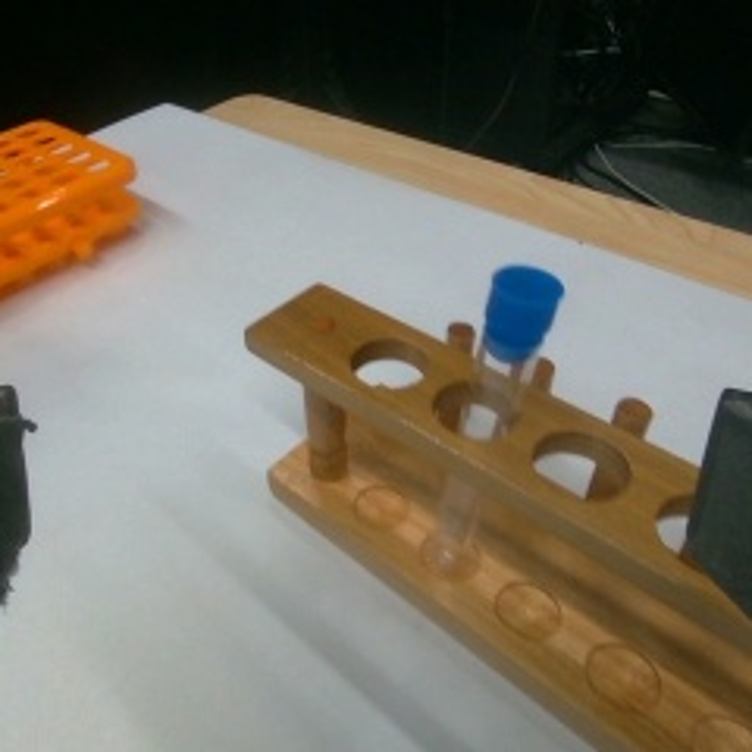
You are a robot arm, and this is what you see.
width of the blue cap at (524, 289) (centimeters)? I'd say 1.4 centimeters.
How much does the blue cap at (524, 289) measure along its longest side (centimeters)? I make the blue cap at (524, 289) about 2.2 centimeters.
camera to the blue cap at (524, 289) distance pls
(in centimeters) Estimated at 15.3 centimeters.
